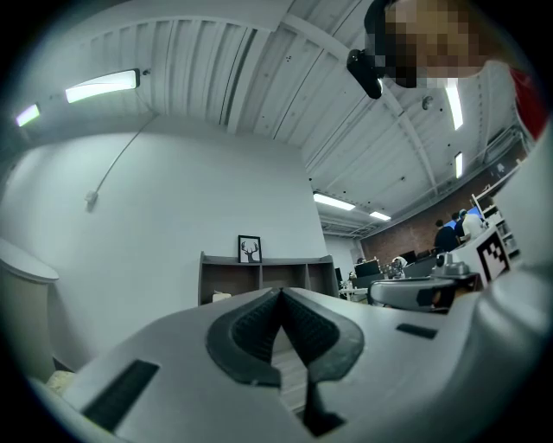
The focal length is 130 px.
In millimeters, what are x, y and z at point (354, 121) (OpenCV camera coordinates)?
(1071, -1376, 1382)

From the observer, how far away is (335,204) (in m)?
2.447

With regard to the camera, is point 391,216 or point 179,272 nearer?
point 179,272

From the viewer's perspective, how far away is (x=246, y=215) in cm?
95.0

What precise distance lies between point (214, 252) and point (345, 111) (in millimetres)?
2109

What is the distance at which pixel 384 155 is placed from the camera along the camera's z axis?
183.3cm

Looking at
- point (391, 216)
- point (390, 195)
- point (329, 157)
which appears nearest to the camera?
point (329, 157)

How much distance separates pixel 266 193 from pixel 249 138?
0.876 meters

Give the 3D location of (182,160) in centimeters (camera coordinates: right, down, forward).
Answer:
(-81.3, -52.4, 92.3)

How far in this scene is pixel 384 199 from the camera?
3.125m

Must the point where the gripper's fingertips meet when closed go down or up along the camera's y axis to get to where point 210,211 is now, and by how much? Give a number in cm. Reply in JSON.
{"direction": "up", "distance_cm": 12.0}

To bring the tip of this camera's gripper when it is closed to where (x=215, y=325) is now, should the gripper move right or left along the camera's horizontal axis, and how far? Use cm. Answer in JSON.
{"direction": "left", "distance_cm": 3.9}

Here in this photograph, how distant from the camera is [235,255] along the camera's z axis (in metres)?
0.787

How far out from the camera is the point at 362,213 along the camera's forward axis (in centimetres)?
375.5

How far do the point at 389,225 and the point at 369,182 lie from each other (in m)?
3.234

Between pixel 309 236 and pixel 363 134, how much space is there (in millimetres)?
1815

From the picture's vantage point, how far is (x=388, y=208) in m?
3.656

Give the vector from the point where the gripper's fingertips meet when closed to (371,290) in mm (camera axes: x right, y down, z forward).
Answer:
(114, 36, 25)

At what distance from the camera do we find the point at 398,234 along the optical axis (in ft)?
13.089

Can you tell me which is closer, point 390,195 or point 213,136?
point 213,136

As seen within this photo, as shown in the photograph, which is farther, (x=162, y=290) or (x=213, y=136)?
(x=213, y=136)

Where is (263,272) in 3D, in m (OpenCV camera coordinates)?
(-0.090, 0.332, 0.812)

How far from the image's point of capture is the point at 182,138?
3.353 feet

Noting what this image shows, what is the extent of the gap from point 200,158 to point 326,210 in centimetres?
324.0

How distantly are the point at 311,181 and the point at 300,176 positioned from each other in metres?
1.121

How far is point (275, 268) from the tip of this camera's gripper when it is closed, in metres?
0.795

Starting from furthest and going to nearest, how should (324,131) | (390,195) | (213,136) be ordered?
(390,195) > (324,131) > (213,136)
